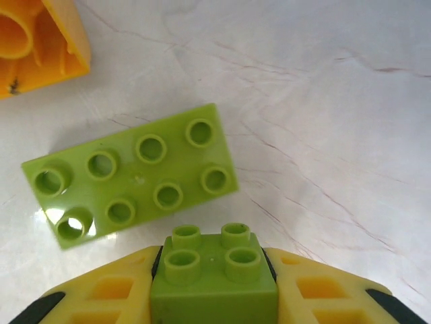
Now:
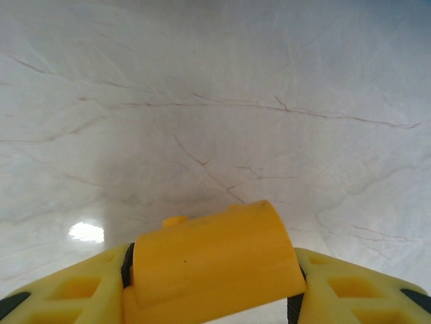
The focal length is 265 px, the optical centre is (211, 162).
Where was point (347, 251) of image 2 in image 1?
[210, 76]
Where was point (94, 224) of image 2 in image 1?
out of view
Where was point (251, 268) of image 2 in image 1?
out of view
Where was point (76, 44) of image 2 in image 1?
out of view
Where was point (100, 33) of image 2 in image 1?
out of view
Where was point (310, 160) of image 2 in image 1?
out of view
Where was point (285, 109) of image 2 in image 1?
out of view
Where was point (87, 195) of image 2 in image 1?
out of view
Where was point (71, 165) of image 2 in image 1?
out of view
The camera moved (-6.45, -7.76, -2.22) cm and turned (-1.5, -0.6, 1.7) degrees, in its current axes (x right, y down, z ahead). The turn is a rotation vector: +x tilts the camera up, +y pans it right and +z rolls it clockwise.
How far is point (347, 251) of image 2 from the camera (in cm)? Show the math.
Match in image 1: (210, 76)
Lens distortion: small
With the camera's turn undone = (210, 76) rotated by (1.5, 0.6, -1.7) degrees = (210, 68)
Disparity in y = 68 - 251 = -183 px
Pixels from centre = 68 - 162 = -94 px
Depth = (focal length * move down - pixels from centre * move ahead) / disparity = (265 * (-7.76) - (-94) * (-2.22)) / (-183) = (-2056.4 - 208.68) / (-183) = -2265.08 / (-183) = 12.4 cm
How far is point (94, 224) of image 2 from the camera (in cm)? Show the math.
Match in image 1: out of view, so can't triangulate
Estimated depth ~ 10.3 cm
